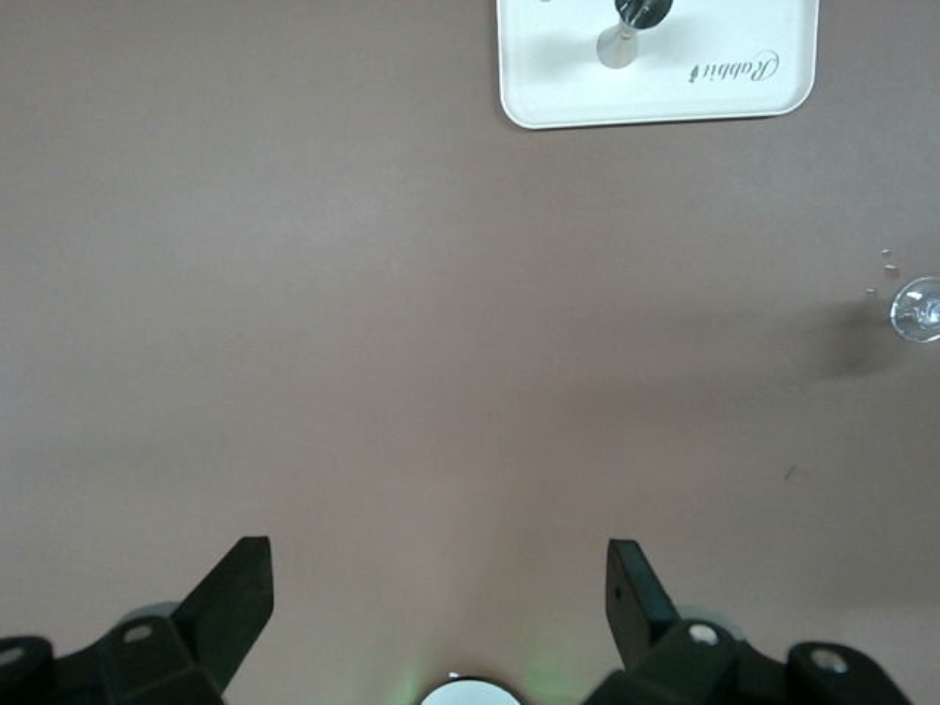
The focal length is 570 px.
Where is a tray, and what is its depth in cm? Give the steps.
Pixel: (733, 96)
Edges: (498, 64), (815, 64)
Apparent size = 815 - 498 = 317 px
Physical size ~ 31.3 cm
Distance from the camera = focal length * physical size / apparent size = 570 * 31.3 / 317 = 56.3 cm
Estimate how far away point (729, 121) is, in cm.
57.2
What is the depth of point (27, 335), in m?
0.646
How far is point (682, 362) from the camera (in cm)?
62.0
